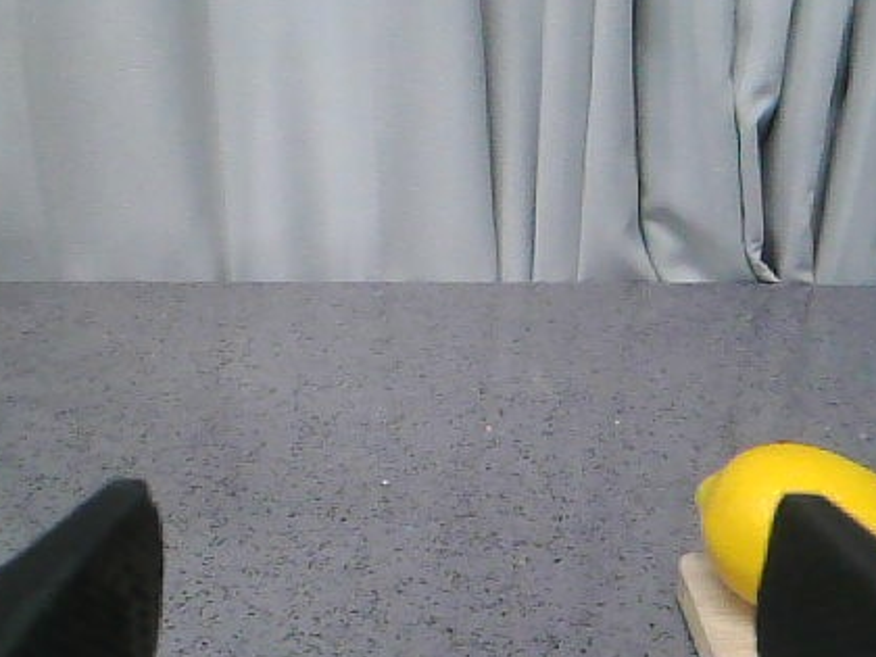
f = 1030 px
Q1. Right or left: which way to slide the gripper toward the lemon?
A1. Right

Q2. After going 12 cm forward, am I still short of the lemon? Write 1 for yes and 0 for no.
A2. 1

